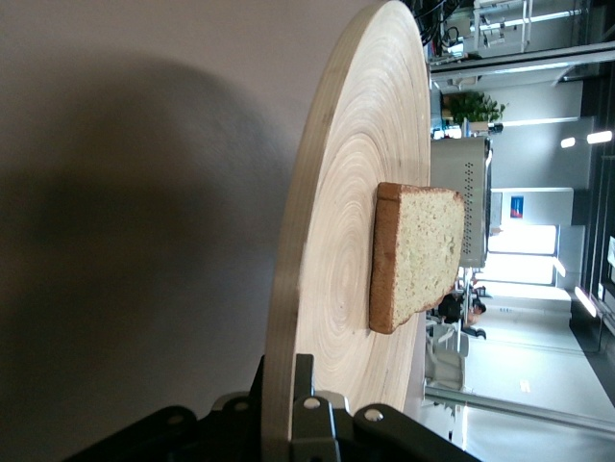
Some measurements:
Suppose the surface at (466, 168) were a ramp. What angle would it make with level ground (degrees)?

84

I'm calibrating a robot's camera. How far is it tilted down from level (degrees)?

24

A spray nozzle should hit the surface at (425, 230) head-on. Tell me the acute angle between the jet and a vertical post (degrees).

19

